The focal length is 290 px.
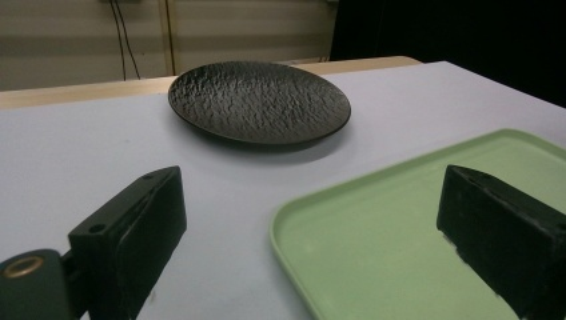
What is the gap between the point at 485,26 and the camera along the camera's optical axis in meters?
1.046

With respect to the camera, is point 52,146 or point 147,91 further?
point 147,91

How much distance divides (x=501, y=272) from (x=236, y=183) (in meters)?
0.200

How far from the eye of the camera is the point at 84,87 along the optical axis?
1.342ft

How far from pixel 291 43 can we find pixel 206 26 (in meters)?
0.560

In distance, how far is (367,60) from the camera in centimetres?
65.5

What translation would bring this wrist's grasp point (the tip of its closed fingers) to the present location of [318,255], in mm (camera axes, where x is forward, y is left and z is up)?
(81, -14, -57)

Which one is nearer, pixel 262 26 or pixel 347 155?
pixel 347 155

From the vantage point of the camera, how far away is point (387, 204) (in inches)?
9.55

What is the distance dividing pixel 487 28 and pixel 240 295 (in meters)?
1.283

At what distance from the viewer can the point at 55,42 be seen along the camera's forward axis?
1.139m

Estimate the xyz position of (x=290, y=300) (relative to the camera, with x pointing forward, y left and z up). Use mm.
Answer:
(171, -4, -83)

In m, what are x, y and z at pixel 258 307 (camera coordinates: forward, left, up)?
(0.166, 0.014, -0.085)

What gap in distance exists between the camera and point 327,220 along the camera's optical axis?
0.220m

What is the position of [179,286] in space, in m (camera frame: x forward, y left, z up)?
(0.170, 0.061, -0.074)

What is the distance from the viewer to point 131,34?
4.154ft

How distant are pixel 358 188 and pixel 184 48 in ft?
4.667

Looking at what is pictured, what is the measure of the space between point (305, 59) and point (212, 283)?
74.74 inches

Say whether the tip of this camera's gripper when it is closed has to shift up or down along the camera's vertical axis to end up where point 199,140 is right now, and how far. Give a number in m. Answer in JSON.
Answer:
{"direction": "up", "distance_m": 0.027}

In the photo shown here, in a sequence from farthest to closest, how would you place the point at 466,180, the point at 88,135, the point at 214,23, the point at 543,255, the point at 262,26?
the point at 262,26 > the point at 214,23 > the point at 88,135 > the point at 466,180 > the point at 543,255

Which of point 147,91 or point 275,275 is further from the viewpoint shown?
point 147,91

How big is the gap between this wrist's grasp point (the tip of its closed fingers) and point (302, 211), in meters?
0.114

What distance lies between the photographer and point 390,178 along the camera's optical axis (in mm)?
270

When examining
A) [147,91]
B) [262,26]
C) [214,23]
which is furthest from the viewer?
[262,26]

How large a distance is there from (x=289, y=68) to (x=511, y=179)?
300mm

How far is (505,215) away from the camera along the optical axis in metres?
0.069

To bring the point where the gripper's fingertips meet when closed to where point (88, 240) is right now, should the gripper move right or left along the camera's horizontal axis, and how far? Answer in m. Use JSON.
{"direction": "left", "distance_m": 0.048}
